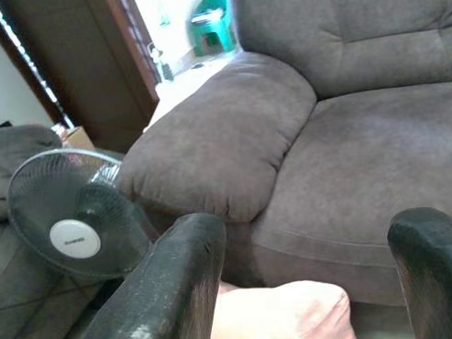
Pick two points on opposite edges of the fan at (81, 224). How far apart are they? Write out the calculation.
Real size: about 32.1 cm
Edges: (44, 152), (109, 277)
Size in pixels = sqrt((109 - 44)^2 + (277 - 152)^2) = 141 px
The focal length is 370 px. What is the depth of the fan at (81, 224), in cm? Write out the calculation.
Distance from the camera = focal length * real size / size in pixels = 370 * 32.1 / 141 = 84.2 cm
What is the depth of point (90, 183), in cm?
80.8
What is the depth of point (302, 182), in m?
0.718
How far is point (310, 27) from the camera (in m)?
0.966
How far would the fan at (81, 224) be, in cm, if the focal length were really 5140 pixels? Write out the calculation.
Distance from the camera = focal length * real size / size in pixels = 5140 * 32.1 / 141 = 1170.2 cm
